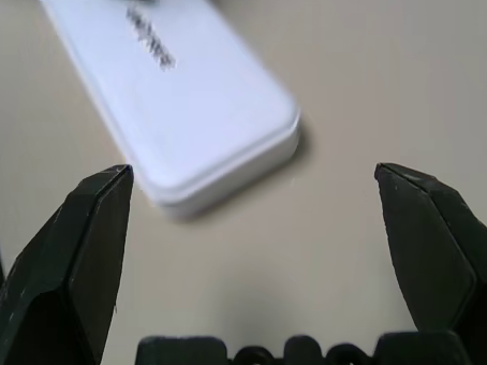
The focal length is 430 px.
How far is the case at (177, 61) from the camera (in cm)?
24.2
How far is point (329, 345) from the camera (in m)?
0.173
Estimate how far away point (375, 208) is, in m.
0.200
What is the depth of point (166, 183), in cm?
20.0
